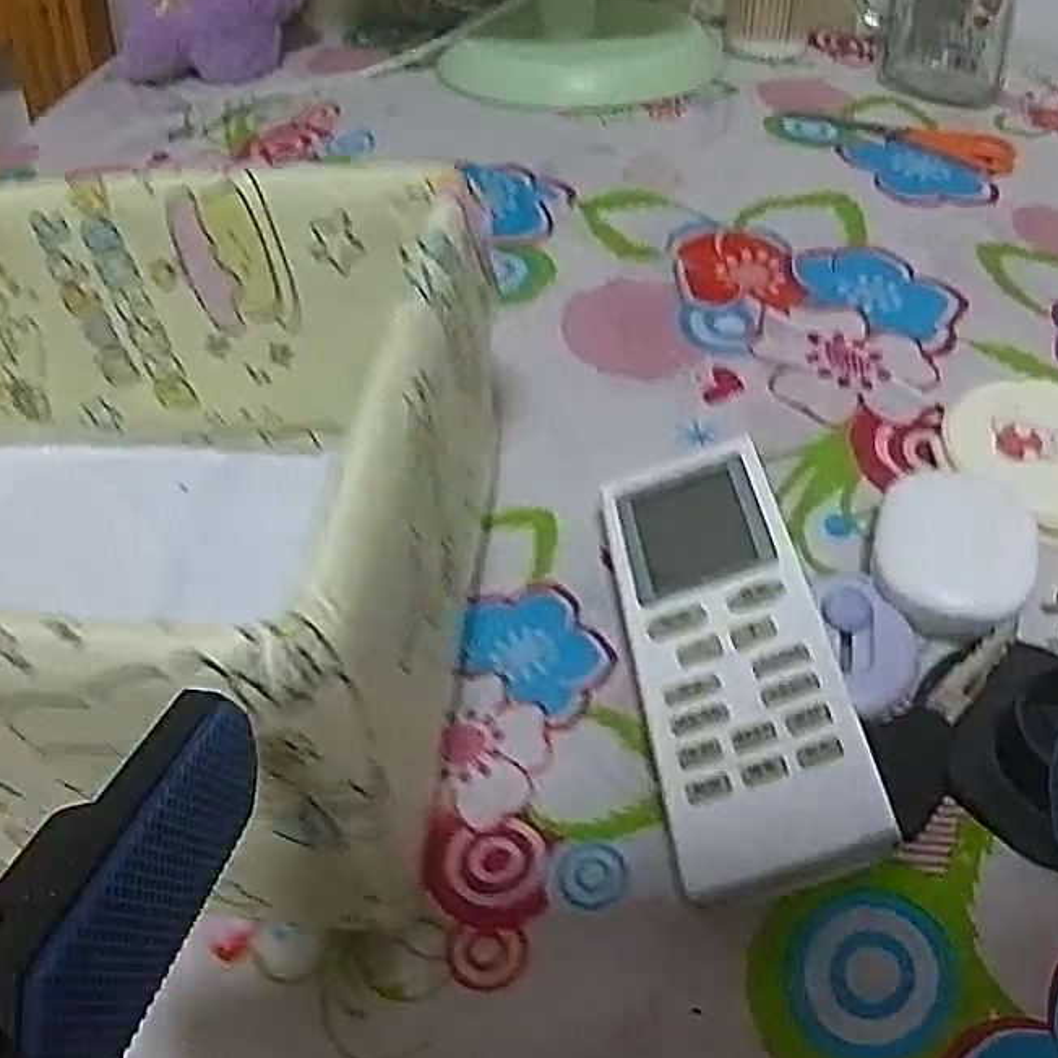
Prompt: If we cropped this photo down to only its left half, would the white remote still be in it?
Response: No

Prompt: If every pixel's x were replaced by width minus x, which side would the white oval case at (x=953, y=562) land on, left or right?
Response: Left

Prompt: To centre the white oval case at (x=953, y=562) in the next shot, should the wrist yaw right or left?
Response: Right

